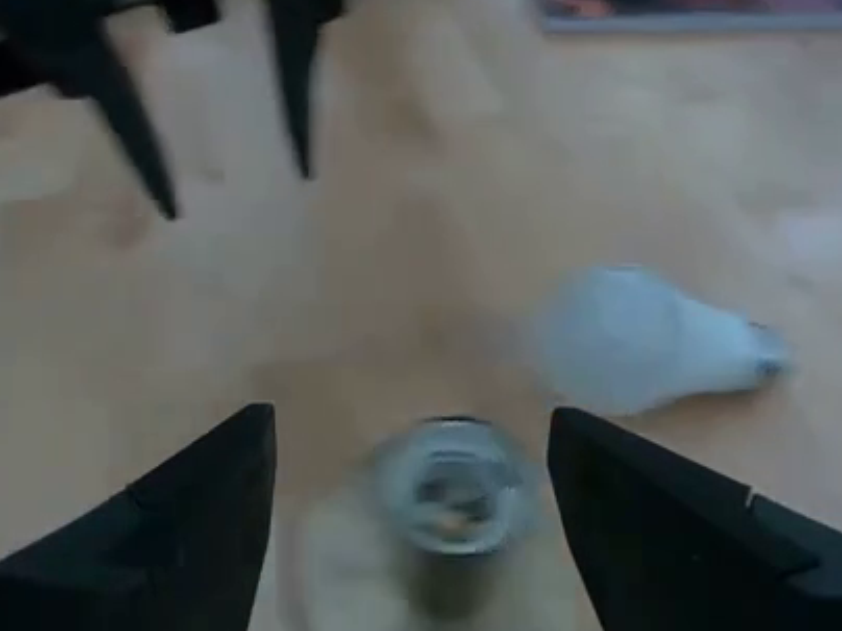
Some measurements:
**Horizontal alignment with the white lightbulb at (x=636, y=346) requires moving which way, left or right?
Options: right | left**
right

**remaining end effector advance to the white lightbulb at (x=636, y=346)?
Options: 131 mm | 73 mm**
131 mm

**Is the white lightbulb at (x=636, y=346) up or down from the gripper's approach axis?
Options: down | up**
down

